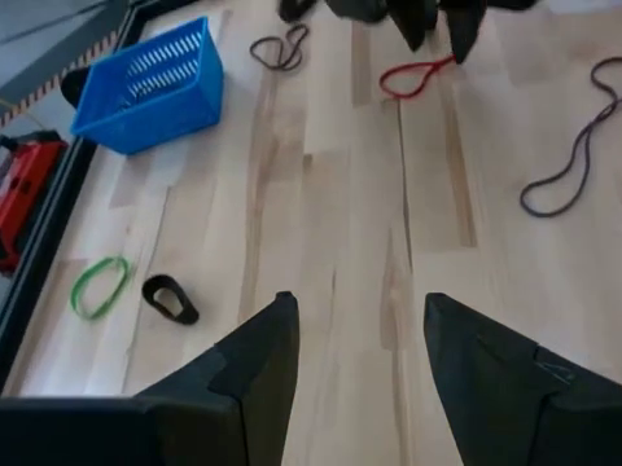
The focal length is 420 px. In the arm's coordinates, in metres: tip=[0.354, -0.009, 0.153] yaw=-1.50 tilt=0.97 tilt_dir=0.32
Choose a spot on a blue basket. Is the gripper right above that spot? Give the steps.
Blue basket: at (132, 123)
Where the gripper would land: (439, 415)
Offset right in the picture ~ -0.251 m
Offset up in the picture ~ 0.276 m
Picture right, in the arm's axes = (cos(yaw), sin(yaw)) = (cos(-1.50), sin(-1.50)) = (0.071, -0.997)
Picture up, in the arm's axes = (-sin(yaw), cos(yaw)) = (0.997, 0.071)
Move = offset right * picture right + offset up * picture up = -0.251 * (0.071, -0.997) + 0.276 * (0.997, 0.071) = (0.257, 0.270) m
New position = tip + move = (0.354, -0.009) + (0.257, 0.270) = (0.611, 0.261) m
Length of the move = sqrt(0.257**2 + 0.270**2) = 0.373 m
Lined up (within 0.02 m)? 0.373 >= 0.02, so no
